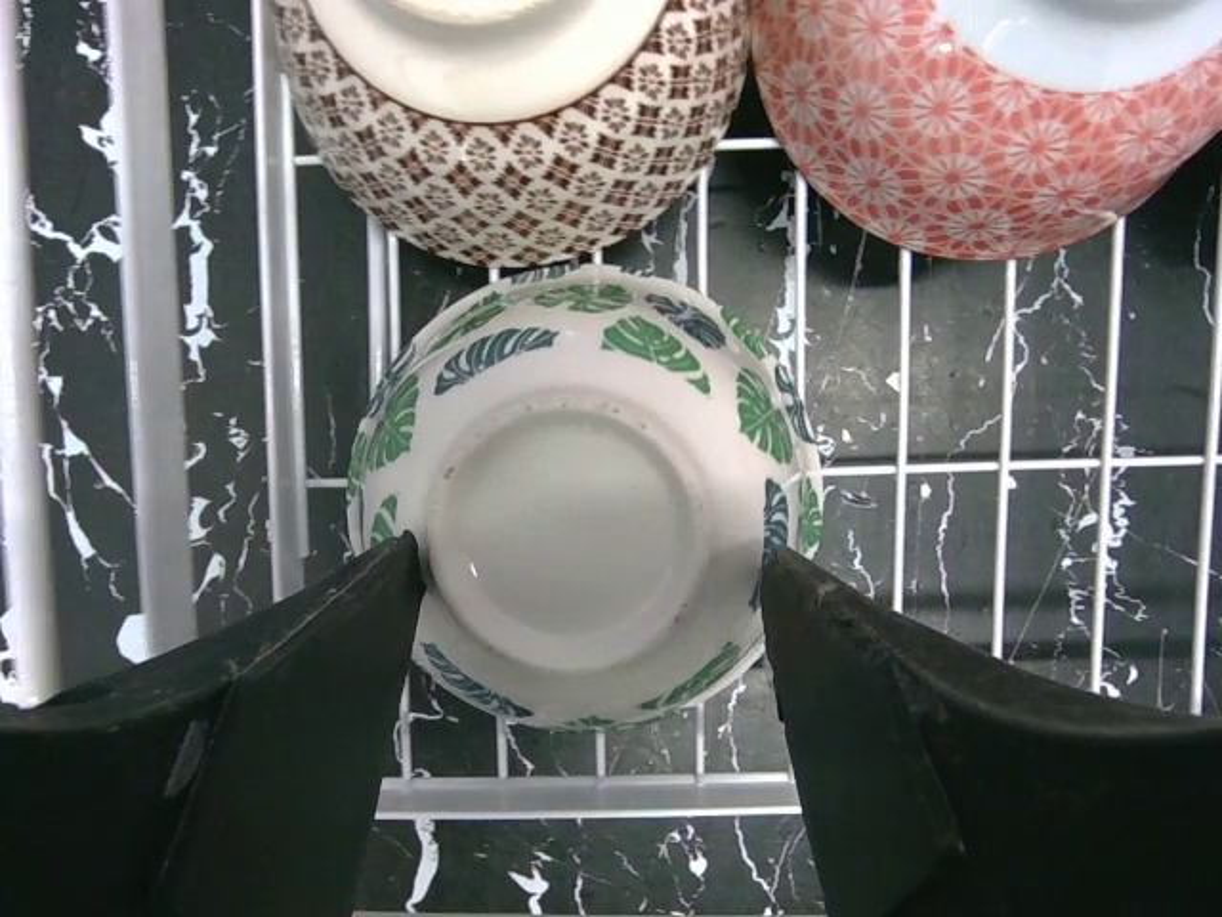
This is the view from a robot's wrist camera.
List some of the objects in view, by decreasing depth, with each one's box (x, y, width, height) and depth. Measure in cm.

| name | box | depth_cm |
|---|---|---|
| brown patterned bowl | [273, 0, 477, 267] | 15.7 |
| red patterned bowl | [752, 0, 470, 260] | 15.2 |
| red patterned bowl | [271, 0, 479, 267] | 14.5 |

